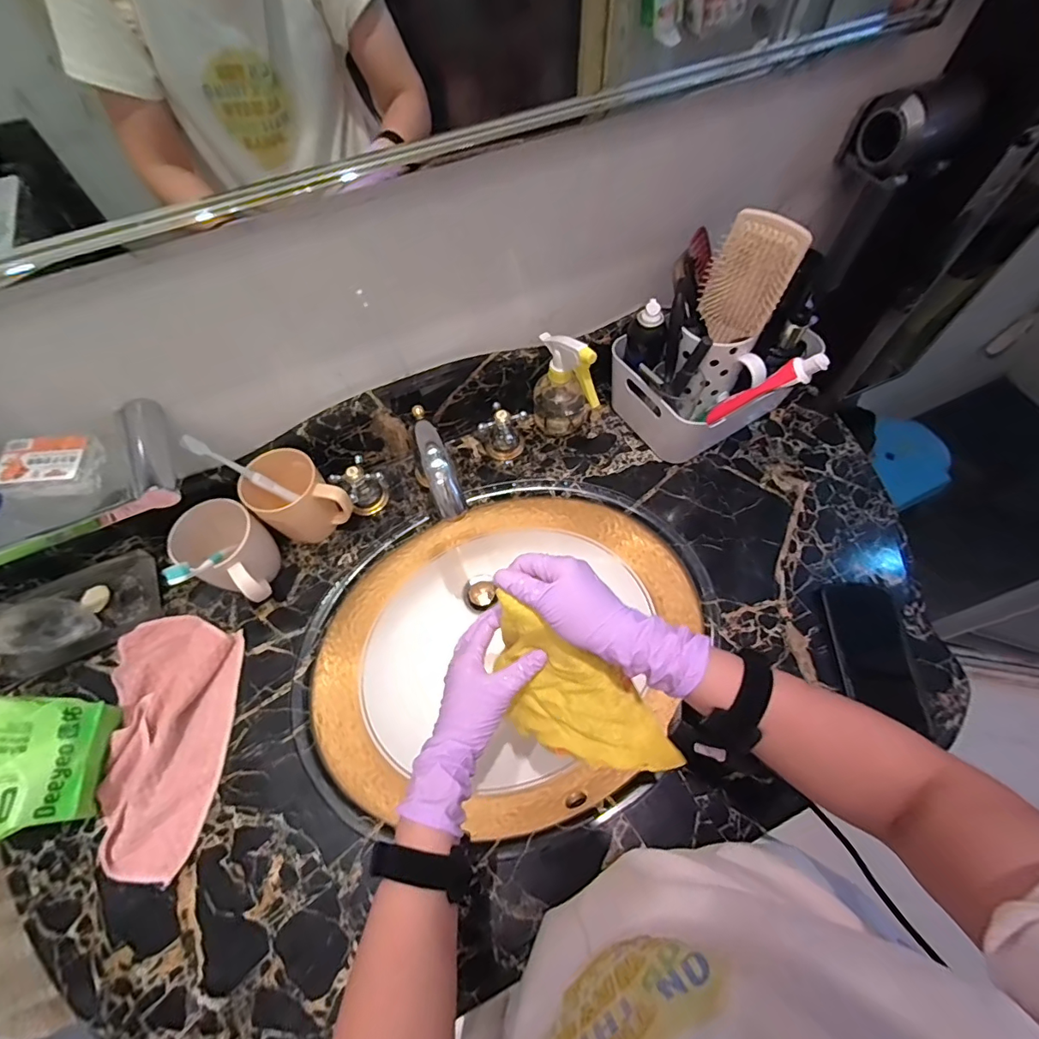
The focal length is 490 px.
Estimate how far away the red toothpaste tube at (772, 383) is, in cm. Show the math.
Edges: (708, 413), (829, 359)
Physical size ≈ 15.2 cm
Size in pixels = √((829 − 708)² + (413 − 359)²) = 133 px
Depth = focal length × physical size ÷ size in pixels = 490 × 15.2 ÷ 133 = 56.0 cm
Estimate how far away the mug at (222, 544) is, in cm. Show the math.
Edges: (166, 550), (279, 550)
Physical size ≈ 13.1 cm
Size in pixels = 279 − 166 = 113 px
Depth = focal length × physical size ÷ size in pixels = 490 × 13.1 ÷ 113 = 56.8 cm
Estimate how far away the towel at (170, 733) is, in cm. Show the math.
Edges: (185, 615), (145, 885)
Physical size ≈ 28.5 cm
Size in pixels = √((185 − 145)² + (885 − 615)²) = 273 px
Depth = focal length × physical size ÷ size in pixels = 490 × 28.5 ÷ 273 = 51.2 cm
